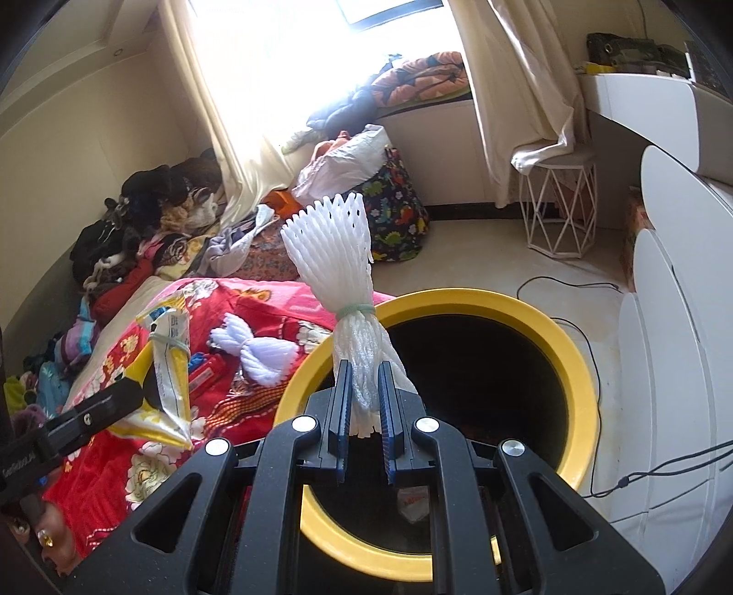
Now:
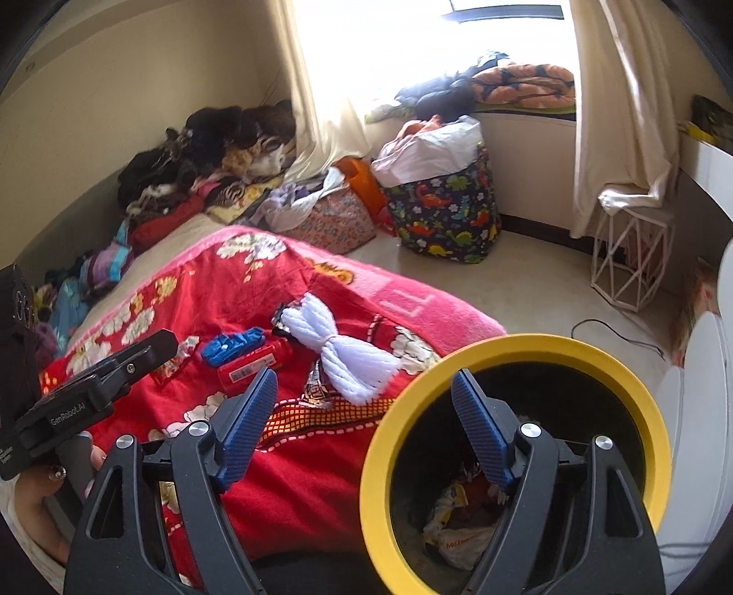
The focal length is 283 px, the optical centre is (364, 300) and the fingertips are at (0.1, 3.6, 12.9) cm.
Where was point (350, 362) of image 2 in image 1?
[261, 356]
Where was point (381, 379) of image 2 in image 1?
[283, 362]
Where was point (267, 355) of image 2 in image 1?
[206, 370]
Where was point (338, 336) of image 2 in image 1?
[252, 339]
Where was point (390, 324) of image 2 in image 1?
[293, 321]
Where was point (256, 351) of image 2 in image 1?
[197, 369]
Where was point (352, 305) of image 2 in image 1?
[266, 315]
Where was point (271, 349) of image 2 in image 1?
[208, 364]
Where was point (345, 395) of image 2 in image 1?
[258, 381]
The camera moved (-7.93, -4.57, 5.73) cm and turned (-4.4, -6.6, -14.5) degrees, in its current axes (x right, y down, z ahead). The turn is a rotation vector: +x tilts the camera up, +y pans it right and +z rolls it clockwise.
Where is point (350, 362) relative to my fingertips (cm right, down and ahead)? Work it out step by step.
Match in image 1: (261, 356)
Lens distortion: too large to triangulate
Depth ≈ 26.1 cm
Right of the camera ≈ -1.3 cm
Down from the camera ≈ 5.9 cm
Offset = (right, down, depth) − fingertips = (-1.3, 5.9, 26.1) − (0.1, 3.6, 12.9) = (-1.4, 2.3, 13.2) cm
Would closing now pinch that exact spot? no
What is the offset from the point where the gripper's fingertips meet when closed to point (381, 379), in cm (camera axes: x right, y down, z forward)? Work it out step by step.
Match in image 1: (283, 362)
Lens distortion: too large to triangulate
Depth ≈ 24.3 cm
Right of the camera ≈ 1.5 cm
Down from the camera ≈ 7.0 cm
Offset = (right, down, depth) − fingertips = (1.5, 7.0, 24.3) − (0.1, 3.6, 12.9) = (1.4, 3.4, 11.4) cm
Would closing now pinch that exact spot? no
